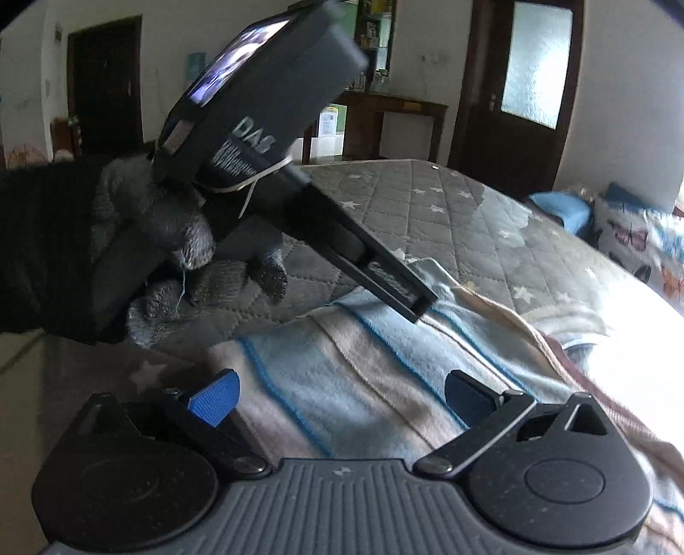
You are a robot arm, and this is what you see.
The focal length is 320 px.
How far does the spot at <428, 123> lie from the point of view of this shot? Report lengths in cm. 212.4 centimeters.
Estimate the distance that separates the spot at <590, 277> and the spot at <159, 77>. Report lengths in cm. 412.8 centimeters.
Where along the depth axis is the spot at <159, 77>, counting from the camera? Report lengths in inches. 100.8 inches.
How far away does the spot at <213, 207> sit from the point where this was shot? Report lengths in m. 0.108 meters.
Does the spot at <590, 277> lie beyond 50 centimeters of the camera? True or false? False.
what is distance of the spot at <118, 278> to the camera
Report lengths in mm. 104 millimeters.
